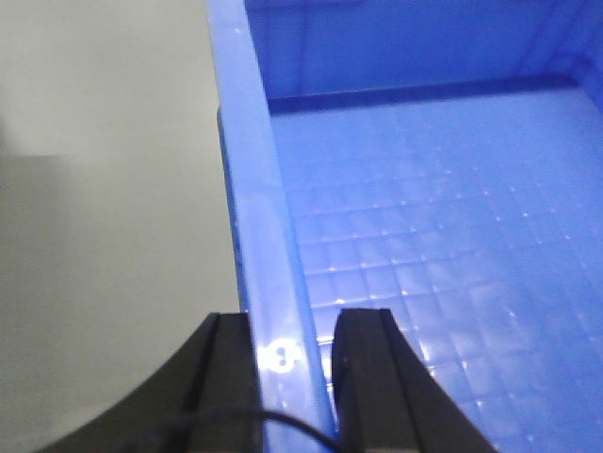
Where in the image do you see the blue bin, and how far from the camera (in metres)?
(424, 208), 0.334 metres

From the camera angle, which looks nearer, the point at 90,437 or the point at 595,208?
the point at 90,437

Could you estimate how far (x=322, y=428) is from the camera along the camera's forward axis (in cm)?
10.0

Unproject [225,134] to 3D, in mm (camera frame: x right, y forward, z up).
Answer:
(-22, 156, 24)

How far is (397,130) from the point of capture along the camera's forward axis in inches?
14.37

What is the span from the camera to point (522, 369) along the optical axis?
266 mm

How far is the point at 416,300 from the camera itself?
285 mm

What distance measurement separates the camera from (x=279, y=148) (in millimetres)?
334

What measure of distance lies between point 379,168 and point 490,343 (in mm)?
141

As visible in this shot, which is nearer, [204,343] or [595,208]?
[204,343]

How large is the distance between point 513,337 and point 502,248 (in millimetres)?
61

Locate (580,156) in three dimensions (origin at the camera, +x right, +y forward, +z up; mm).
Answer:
(228, 368, 39)

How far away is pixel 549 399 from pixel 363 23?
0.28 m

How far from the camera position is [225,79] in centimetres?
15.9

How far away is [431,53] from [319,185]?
0.15 metres

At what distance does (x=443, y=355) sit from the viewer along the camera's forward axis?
273 mm

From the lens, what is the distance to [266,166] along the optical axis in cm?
13.6

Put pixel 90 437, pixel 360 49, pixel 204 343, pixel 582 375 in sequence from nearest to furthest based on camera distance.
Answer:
pixel 90 437
pixel 204 343
pixel 582 375
pixel 360 49
